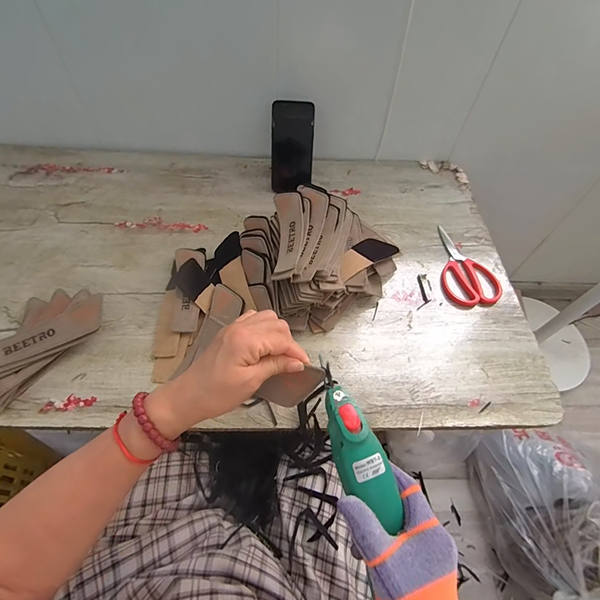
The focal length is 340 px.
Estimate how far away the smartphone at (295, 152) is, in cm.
68.4
